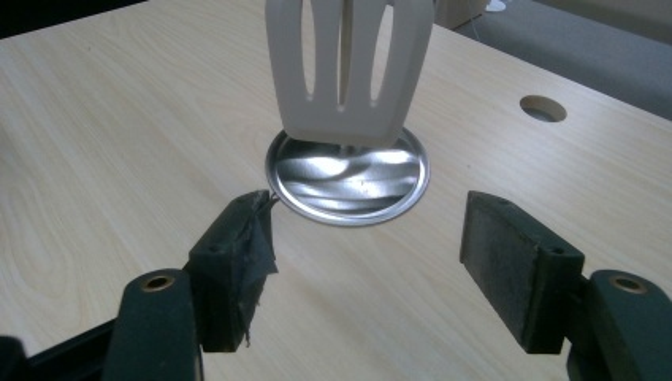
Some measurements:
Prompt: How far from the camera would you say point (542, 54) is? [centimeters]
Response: 175.5 centimeters

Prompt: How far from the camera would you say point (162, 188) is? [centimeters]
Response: 29.0 centimeters

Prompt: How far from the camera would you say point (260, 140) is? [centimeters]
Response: 32.9 centimeters

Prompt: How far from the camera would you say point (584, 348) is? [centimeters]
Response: 6.5 centimeters

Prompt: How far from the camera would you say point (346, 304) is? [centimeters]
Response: 23.1 centimeters

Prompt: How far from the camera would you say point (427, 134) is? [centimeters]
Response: 34.0 centimeters

